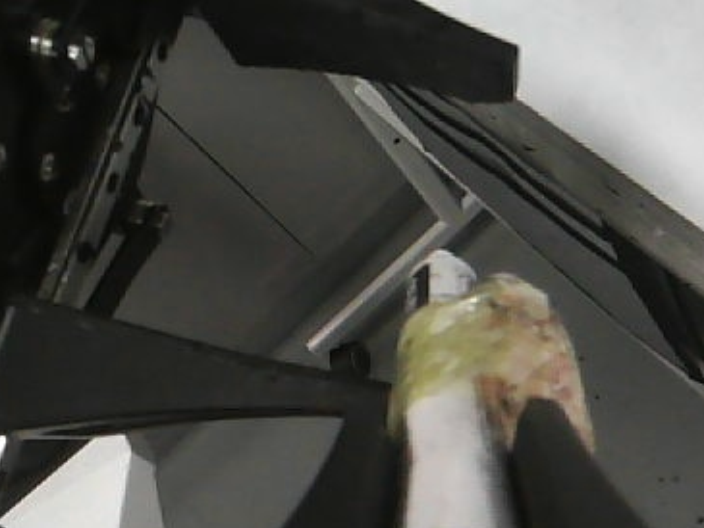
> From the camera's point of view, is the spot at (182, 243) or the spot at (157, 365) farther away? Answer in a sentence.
The spot at (182, 243) is further.
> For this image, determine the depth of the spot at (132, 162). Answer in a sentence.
It's about 20.9 centimetres away.
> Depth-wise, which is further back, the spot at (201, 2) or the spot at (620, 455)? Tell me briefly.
The spot at (620, 455), I'd say.
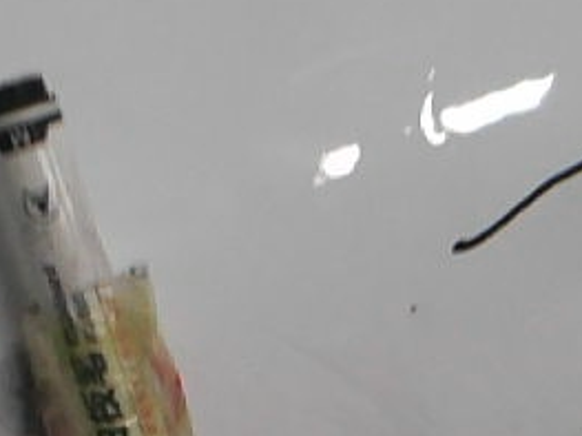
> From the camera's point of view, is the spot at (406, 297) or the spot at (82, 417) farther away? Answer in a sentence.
The spot at (406, 297) is further.
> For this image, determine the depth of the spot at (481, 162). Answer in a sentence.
It's about 26.6 centimetres away.
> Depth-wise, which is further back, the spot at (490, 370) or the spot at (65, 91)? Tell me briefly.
The spot at (490, 370), I'd say.
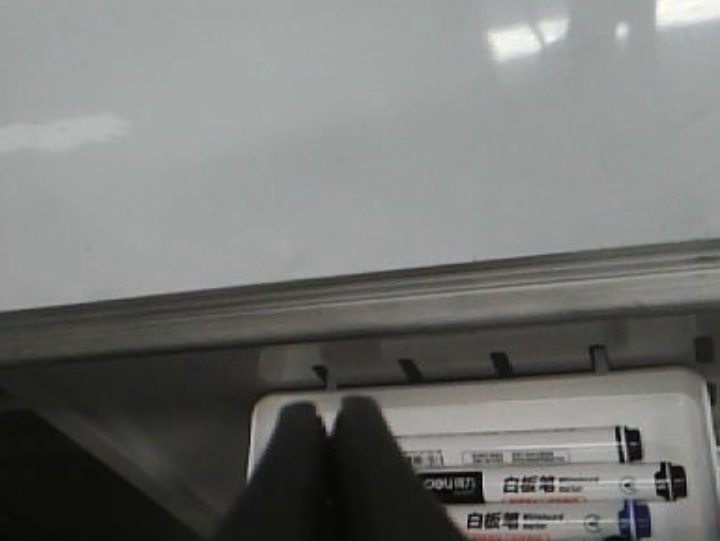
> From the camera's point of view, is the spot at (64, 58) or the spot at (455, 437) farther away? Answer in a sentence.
The spot at (455, 437) is further.
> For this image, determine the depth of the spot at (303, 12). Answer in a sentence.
It's about 26.0 centimetres away.
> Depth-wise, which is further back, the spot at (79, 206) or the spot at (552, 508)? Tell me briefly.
The spot at (552, 508), I'd say.
